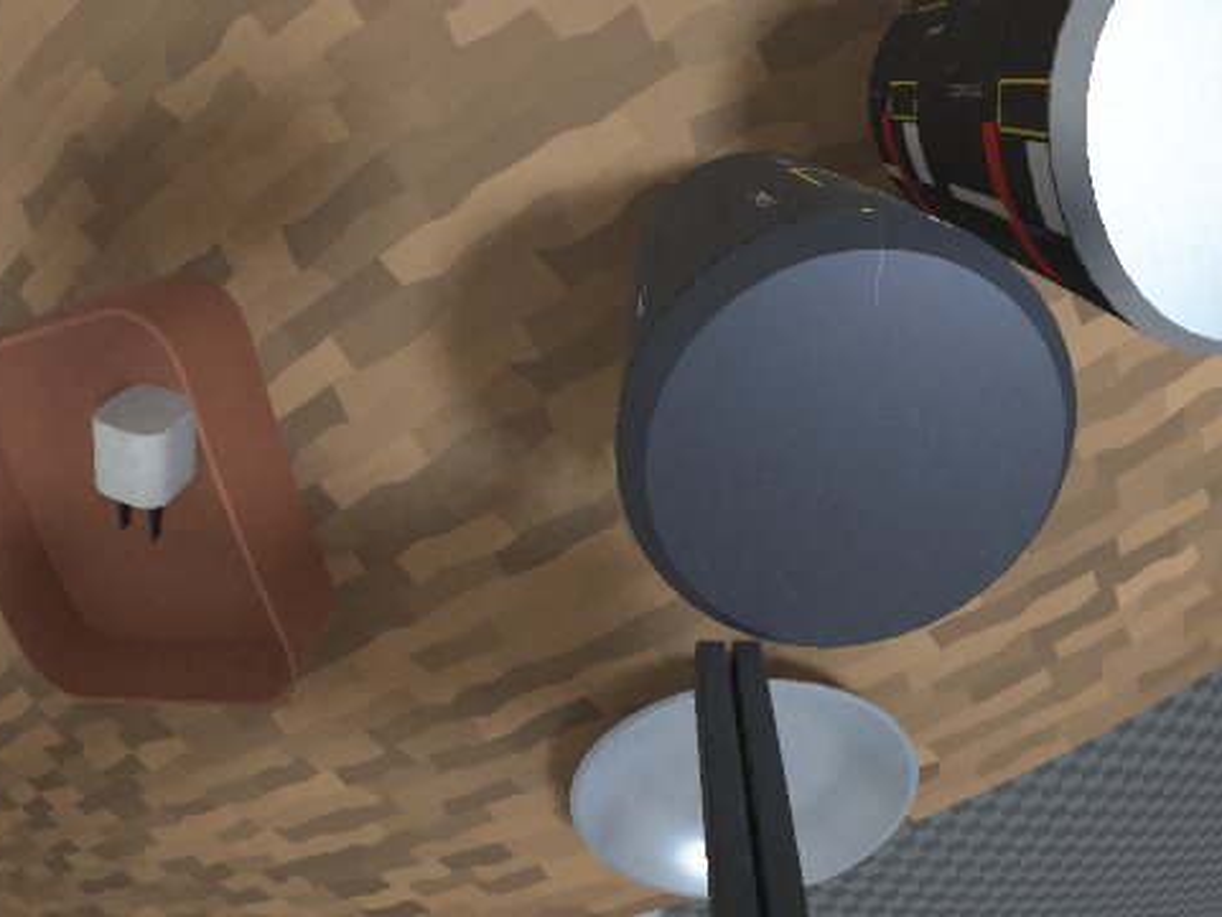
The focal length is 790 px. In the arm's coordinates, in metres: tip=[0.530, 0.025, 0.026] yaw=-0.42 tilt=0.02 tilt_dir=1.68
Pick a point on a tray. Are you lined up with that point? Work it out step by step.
Tray: at (64, 533)
Where the gripper would land: (693, 392)
Offset right in the picture ≈ -0.239 m
Offset up in the picture ≈ -0.059 m
Picture right, in the arm's axes = (cos(yaw), sin(yaw)) = (cos(-0.42), sin(-0.42)) = (0.913, -0.408)
Picture up, in the arm's axes = (-sin(yaw), cos(yaw)) = (0.408, 0.913)
Move = offset right * picture right + offset up * picture up = -0.239 * (0.913, -0.408) + (-0.059) * (0.408, 0.913) = (-0.242, 0.044) m
Goal = tip + move = (0.530, 0.025) + (-0.242, 0.044) = (0.288, 0.069) m
Distance to move = sqrt((-0.242)^2 + 0.044^2) = 0.246 m
Lined up (within 0.02 m)? 0.246 >= 0.02, so no
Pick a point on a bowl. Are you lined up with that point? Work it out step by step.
Bowl: at (826, 773)
Where the gripper would land: (693, 392)
Offset right in the picture ≈ 0.061 m
Offset up in the picture ≈ -0.157 m
Picture right, in the arm's axes = (cos(yaw), sin(yaw)) = (cos(-0.42), sin(-0.42)) = (0.913, -0.408)
Picture up, in the arm's axes = (-sin(yaw), cos(yaw)) = (0.408, 0.913)
Move = offset right * picture right + offset up * picture up = 0.061 * (0.913, -0.408) + (-0.157) * (0.408, 0.913) = (-0.008, -0.168) m
Goal = tip + move = (0.530, 0.025) + (-0.008, -0.168) = (0.522, -0.143) m
Distance to move = sqrt((-0.008)^2 + (-0.168)^2) = 0.168 m
Lined up (within 0.02 m)? 0.168 >= 0.02, so no
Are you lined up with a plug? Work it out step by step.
Plug: at (143, 452)
Where the gripper would land: (693, 392)
Offset right in the picture ≈ -0.159 m
Offset up in the picture ≈ -0.006 m
Picture right, in the arm's axes = (cos(yaw), sin(yaw)) = (cos(-0.42), sin(-0.42)) = (0.913, -0.408)
Picture up, in the arm's axes = (-sin(yaw), cos(yaw)) = (0.408, 0.913)
Move = offset right * picture right + offset up * picture up = -0.159 * (0.913, -0.408) + (-0.006) * (0.408, 0.913) = (-0.148, 0.059) m
Goal = tip + move = (0.530, 0.025) + (-0.148, 0.059) = (0.382, 0.084) m
Distance to move = sqrt((-0.148)^2 + 0.059^2) = 0.159 m
Lined up (within 0.02 m)? 0.159 >= 0.02, so no
